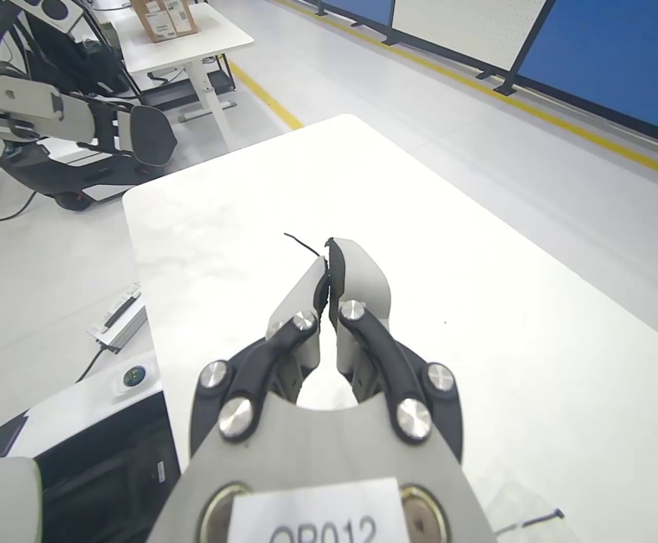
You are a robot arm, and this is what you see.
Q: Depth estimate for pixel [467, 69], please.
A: around 2048 mm
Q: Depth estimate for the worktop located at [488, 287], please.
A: around 353 mm
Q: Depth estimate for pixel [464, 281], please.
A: around 360 mm
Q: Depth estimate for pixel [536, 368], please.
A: around 295 mm
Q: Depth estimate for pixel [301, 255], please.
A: around 392 mm
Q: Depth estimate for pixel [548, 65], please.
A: around 1624 mm
